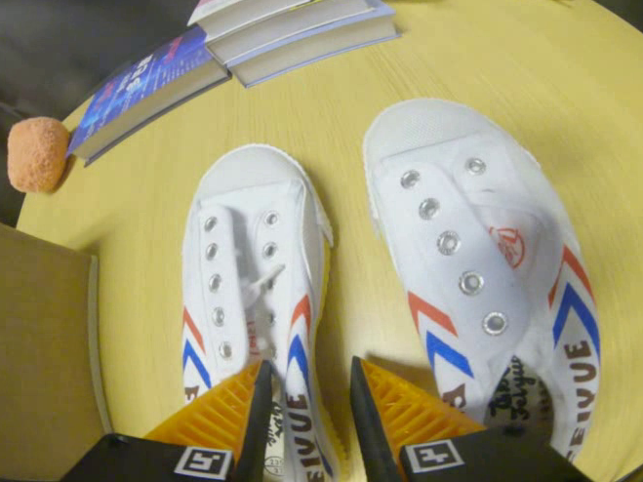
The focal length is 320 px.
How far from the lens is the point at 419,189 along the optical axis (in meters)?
0.149

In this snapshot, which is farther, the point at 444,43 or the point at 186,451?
the point at 444,43

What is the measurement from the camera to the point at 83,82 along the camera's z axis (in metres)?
0.531

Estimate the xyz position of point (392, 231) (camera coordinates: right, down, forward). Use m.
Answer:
(0.034, -0.005, 0.151)

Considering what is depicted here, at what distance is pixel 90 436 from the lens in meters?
0.174

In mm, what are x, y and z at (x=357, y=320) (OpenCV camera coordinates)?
(22, 54, 183)

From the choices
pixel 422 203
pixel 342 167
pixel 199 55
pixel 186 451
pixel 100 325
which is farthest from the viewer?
pixel 199 55

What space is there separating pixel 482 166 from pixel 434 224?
0.150 feet

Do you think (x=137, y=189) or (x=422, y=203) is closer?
(x=422, y=203)

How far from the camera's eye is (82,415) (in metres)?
0.181

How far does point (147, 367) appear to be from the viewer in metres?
0.219

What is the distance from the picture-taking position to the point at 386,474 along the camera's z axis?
0.198 feet

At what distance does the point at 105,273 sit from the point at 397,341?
0.283 meters

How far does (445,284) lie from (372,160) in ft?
0.288

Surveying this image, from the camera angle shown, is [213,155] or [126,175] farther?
[126,175]

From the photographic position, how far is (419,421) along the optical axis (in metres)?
0.089

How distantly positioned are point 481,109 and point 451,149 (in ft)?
0.299

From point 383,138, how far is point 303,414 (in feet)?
0.557

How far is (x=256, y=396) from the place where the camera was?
11.0 cm

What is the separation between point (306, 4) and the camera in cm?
21.5

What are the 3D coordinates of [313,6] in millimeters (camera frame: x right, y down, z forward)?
(-4, -250, 219)

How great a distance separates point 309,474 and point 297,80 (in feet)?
1.126

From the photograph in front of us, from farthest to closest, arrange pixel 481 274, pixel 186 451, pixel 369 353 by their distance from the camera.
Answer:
pixel 369 353 → pixel 481 274 → pixel 186 451
